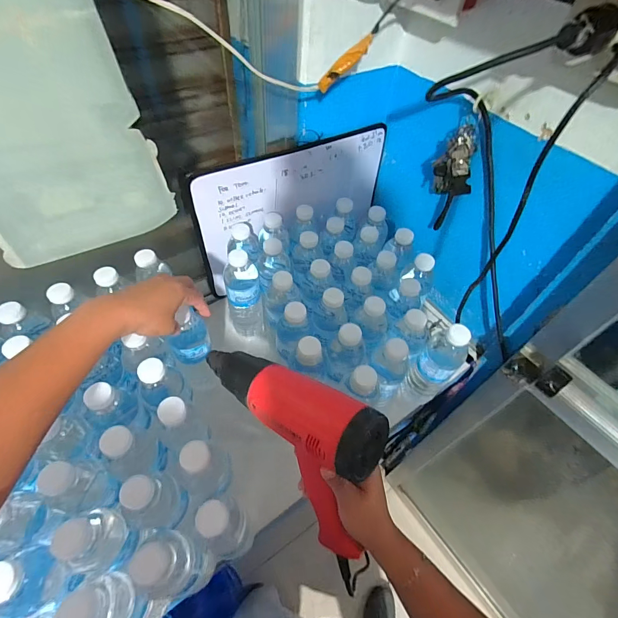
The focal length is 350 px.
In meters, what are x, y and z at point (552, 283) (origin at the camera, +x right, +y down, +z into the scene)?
(0.361, -0.038, 0.513)

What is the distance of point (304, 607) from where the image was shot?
44.09 inches

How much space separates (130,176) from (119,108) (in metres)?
0.088

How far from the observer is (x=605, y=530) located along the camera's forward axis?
4.422 ft

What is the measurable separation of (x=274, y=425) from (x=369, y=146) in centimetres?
55.4

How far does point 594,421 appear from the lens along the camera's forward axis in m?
0.458

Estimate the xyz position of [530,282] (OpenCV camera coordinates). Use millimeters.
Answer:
(359, -43, 560)

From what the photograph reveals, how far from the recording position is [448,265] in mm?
684

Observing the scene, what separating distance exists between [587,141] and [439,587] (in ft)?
1.769

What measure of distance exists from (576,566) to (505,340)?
4.070ft

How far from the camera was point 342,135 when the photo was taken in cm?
62.0

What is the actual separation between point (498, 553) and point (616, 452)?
1.080 m

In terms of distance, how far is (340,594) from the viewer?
1.145 metres

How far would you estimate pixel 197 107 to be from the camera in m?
0.733

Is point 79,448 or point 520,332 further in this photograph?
point 520,332

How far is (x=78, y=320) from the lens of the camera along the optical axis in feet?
1.055

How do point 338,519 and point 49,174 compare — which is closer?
point 338,519

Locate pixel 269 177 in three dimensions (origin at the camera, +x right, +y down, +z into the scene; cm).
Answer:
(-6.8, -22.5, 59.0)

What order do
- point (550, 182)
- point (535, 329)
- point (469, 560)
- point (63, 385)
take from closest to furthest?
1. point (63, 385)
2. point (550, 182)
3. point (535, 329)
4. point (469, 560)

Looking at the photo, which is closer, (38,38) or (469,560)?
(38,38)

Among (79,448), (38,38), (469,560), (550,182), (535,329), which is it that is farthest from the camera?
(469,560)

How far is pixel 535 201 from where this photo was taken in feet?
1.659

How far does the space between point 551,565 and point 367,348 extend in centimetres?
137.7
